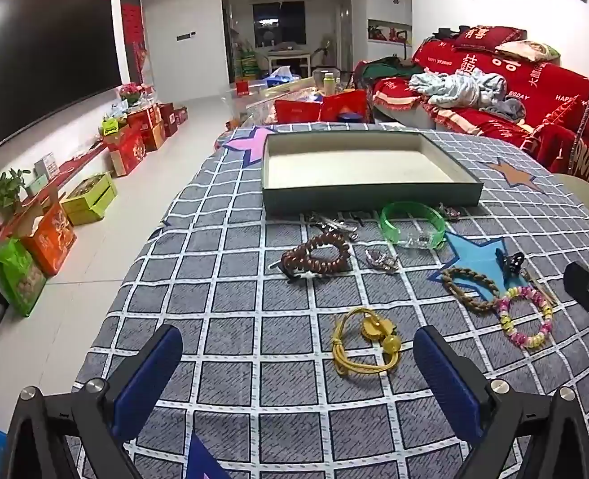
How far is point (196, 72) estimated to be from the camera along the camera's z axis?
390.7 cm

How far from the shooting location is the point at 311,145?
0.462m

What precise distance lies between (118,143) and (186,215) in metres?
2.033

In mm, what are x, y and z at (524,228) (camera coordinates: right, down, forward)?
(308, -18, 278)

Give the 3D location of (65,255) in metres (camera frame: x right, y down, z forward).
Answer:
(-1.265, 0.079, 1.144)

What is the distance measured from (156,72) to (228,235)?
5.037 meters

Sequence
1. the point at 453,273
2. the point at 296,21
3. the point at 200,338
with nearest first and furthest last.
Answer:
1. the point at 200,338
2. the point at 453,273
3. the point at 296,21

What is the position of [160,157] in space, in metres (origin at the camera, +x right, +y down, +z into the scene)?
(-1.178, -0.724, 2.155)

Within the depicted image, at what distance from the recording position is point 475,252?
25.0 cm

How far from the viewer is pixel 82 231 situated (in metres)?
1.337

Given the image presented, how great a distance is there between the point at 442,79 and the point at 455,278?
1848 millimetres

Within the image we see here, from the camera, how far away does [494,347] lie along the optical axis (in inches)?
6.45

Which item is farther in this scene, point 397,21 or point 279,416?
point 397,21

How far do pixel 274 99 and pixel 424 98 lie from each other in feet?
4.092

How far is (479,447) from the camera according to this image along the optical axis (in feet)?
0.127

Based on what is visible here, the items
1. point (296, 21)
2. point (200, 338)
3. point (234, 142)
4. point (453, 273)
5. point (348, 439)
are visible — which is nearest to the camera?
point (348, 439)

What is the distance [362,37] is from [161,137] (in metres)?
3.840

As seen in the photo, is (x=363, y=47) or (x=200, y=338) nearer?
(x=200, y=338)

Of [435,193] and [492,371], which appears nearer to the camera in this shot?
[492,371]

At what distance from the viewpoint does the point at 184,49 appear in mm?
3632

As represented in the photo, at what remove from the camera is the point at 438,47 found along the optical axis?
2.030 m

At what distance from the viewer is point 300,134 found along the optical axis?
45.5cm

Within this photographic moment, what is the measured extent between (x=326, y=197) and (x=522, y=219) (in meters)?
0.288
